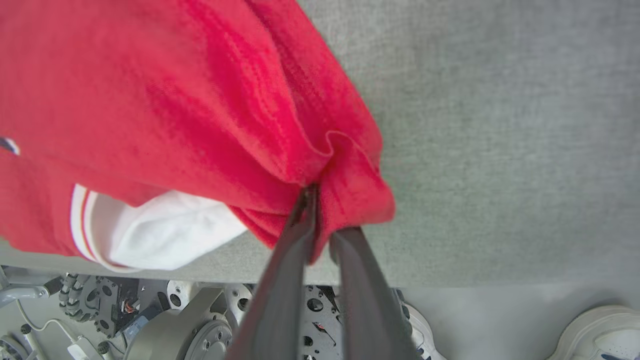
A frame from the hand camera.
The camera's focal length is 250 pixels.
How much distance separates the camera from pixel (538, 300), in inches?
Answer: Looks like 17.5 inches.
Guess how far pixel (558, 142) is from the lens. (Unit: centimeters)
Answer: Close to 8.6 centimeters.
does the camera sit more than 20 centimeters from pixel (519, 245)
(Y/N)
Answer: N
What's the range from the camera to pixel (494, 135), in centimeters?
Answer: Depth: 8.9 centimeters.
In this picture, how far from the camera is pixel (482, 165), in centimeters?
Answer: 9.4 centimeters.
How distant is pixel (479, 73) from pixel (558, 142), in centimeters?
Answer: Best guess: 4.0 centimeters.
